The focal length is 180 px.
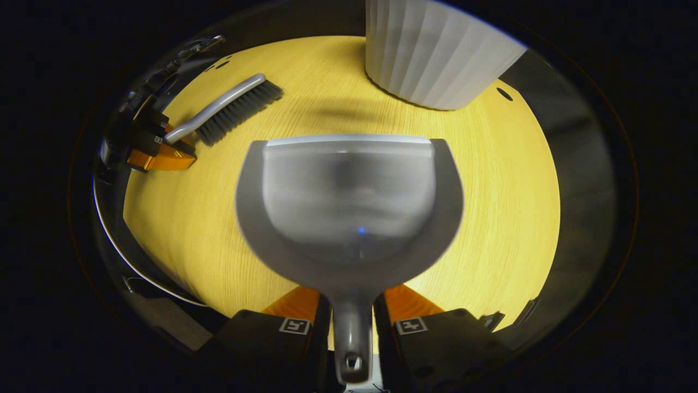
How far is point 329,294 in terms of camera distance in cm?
10.4

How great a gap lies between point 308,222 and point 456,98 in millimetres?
238

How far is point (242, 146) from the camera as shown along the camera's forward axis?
175mm

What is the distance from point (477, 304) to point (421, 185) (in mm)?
195

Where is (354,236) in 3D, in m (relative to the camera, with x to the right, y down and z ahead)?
(0.004, 0.036, 0.152)

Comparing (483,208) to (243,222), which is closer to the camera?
(243,222)

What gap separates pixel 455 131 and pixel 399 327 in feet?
0.79

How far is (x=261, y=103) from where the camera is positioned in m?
0.17

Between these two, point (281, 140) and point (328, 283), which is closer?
point (328, 283)

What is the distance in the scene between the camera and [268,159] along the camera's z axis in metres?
0.16

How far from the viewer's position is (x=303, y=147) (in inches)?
6.34

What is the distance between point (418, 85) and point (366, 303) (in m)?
0.24

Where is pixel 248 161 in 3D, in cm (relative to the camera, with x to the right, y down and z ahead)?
(-9.4, -4.1, 14.0)

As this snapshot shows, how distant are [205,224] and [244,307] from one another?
0.12 m

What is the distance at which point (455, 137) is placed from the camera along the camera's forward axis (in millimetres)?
182

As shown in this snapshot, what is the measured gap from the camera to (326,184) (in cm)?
16.0

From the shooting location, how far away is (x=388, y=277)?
0.391 ft

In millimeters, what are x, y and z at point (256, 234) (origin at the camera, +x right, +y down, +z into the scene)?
(-74, 31, 122)

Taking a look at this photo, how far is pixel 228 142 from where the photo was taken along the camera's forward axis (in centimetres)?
17.6

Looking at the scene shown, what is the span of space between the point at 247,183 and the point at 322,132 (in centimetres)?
10.1
